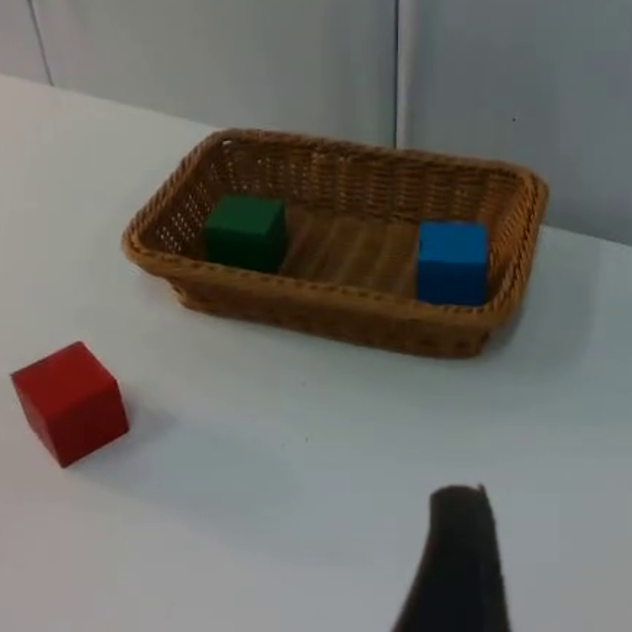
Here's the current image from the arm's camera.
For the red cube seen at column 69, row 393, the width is 2.5 inches.
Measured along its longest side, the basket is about 11.5 inches.
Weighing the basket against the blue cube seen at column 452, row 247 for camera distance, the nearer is the blue cube.
